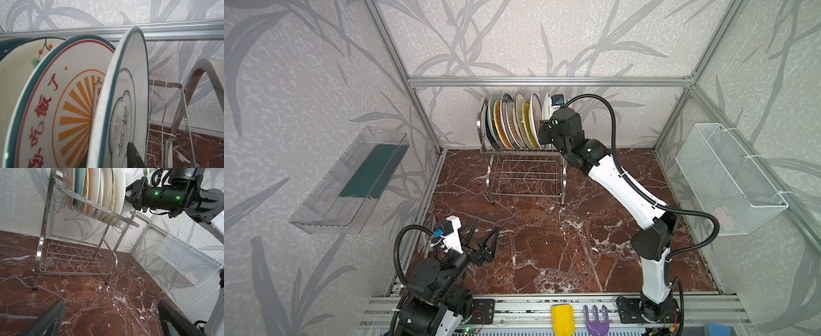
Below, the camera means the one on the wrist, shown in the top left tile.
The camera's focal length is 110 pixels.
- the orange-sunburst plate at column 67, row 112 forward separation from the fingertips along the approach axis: 0.025 m
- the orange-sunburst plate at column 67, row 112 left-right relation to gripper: Left
